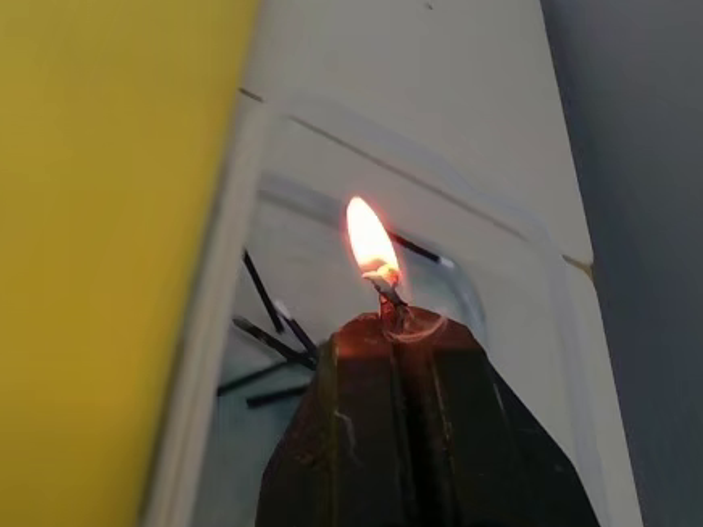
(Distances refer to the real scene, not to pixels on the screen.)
What is the Euclidean distance between the point at (271, 510) and the point at (569, 469)?
=> About 3.2 centimetres.
What is the Euclidean distance between the point at (270, 365) and the point at (507, 468)?
=> About 16.3 centimetres.
What is the Euclidean distance between the point at (463, 411) and the point at (289, 489)?
=> About 2.1 centimetres.
Say which is nearer to the lens: the point at (271, 510) or the point at (270, 365).
=> It's the point at (271, 510).
What's the camera's distance to the point at (569, 469)?
=> Its depth is about 6.8 centimetres.
Which one is closer to the lens, the point at (507, 468) or the point at (239, 394), in this image?
=> The point at (507, 468) is in front.
distance camera the point at (289, 489)
=> 6.5 centimetres from the camera.
Compute the depth of the point at (463, 411) in camera coordinates.
=> Maybe 7.1 centimetres.
